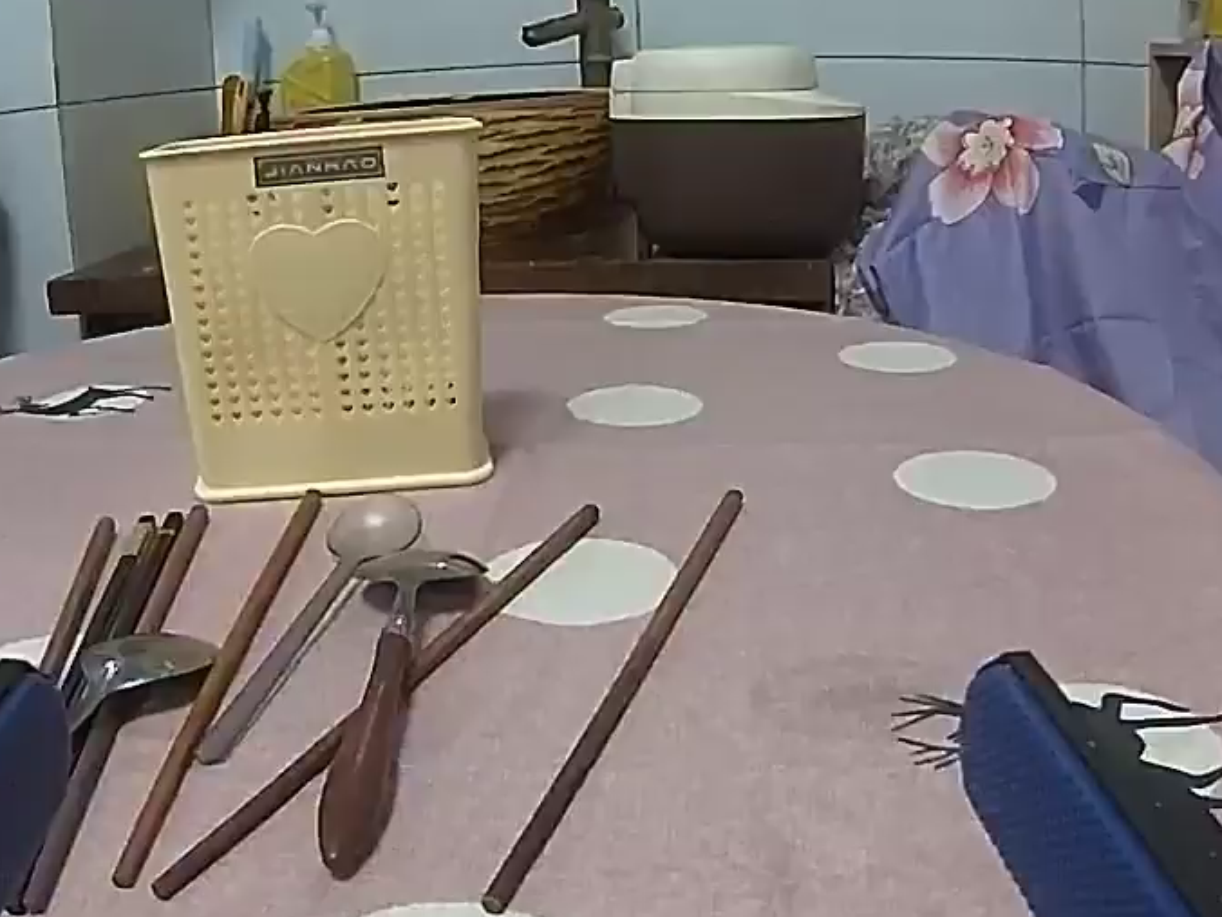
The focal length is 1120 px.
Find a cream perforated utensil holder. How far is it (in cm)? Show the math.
Pixel: (311, 254)
Edge pixels: (172, 319), (478, 300)
Apparent size = √((478 − 172)² + (319 − 300)²) = 307 px
Actual size ≈ 13.1 cm
Distance from the camera = focal length × actual size / apparent size = 1120 × 13.1 / 307 = 47.8 cm
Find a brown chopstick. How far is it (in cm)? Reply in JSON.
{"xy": [653, 637], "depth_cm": 34.1}
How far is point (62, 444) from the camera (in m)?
0.57
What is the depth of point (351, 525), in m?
0.42
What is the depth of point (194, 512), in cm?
45.4
